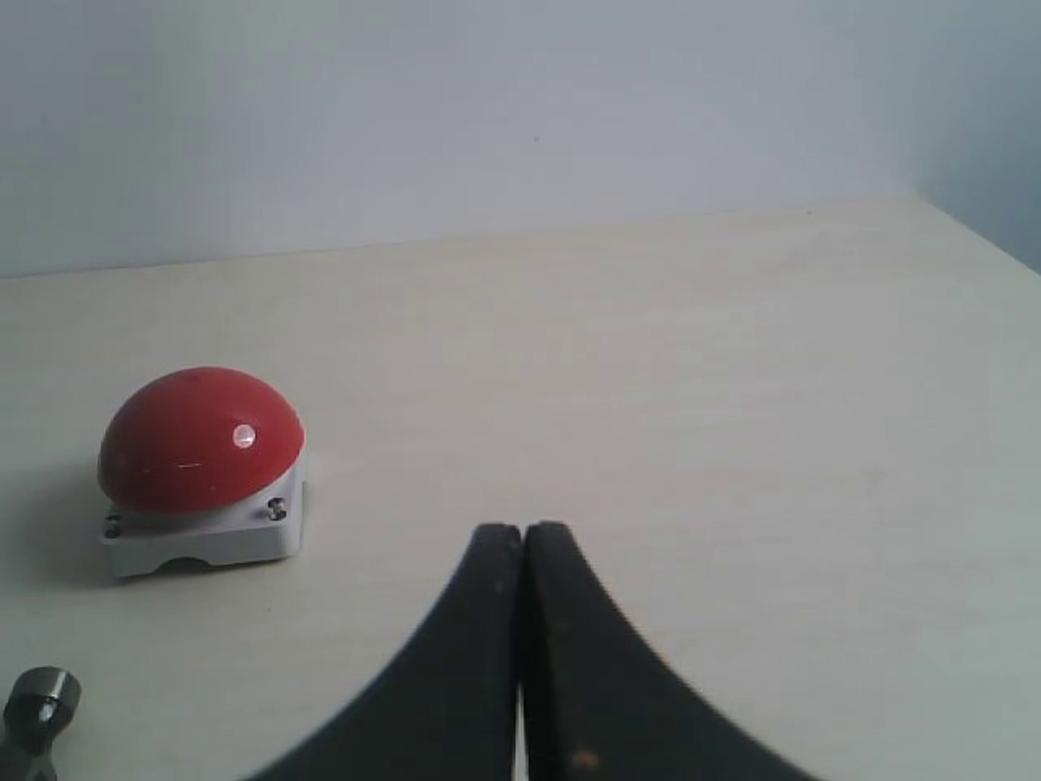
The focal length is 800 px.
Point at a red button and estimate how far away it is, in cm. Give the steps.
Position in the image: (200, 436)
Opposite edges: (189, 368), (211, 565)
Apparent span = √((211 − 189)² + (565 − 368)²) = 198 px
True span ≈ 9.2 cm
Depth = focal length × true span ÷ apparent span = 800 × 9.2 ÷ 198 = 37.2 cm
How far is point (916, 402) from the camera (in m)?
0.471
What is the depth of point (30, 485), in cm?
43.6
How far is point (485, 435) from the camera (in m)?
0.459
